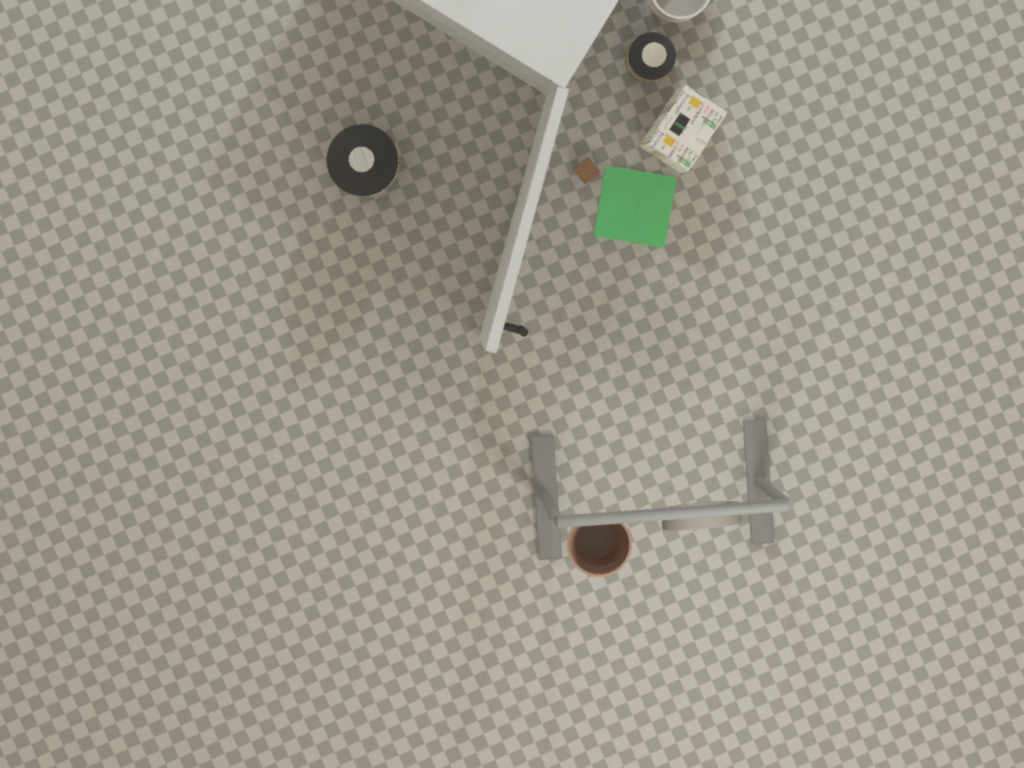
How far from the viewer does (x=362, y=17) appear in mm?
5077

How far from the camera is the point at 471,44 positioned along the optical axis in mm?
5065

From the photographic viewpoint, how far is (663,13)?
4.994 meters

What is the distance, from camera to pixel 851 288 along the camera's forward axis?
16.757 feet

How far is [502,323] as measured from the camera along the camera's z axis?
4.666 metres

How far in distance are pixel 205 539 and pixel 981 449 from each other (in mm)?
1006

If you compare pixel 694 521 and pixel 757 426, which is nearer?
pixel 694 521

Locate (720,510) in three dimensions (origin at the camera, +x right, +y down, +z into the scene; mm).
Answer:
(247, 150, 4695)

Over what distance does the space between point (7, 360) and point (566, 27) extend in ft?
3.010

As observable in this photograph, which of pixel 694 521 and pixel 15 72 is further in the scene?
pixel 15 72

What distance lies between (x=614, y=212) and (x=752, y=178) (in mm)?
183

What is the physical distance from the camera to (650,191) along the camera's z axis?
509.2 centimetres

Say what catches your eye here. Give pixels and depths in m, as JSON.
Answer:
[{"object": "bottle", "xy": [362, 160], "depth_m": 4.775}]

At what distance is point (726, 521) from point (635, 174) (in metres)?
0.560

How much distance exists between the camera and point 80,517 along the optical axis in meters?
5.097

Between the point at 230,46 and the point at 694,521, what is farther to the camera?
the point at 230,46

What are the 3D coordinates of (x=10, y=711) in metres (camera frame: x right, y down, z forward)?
(-0.645, 0.421, 5.105)

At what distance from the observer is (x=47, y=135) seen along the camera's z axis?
16.648 feet
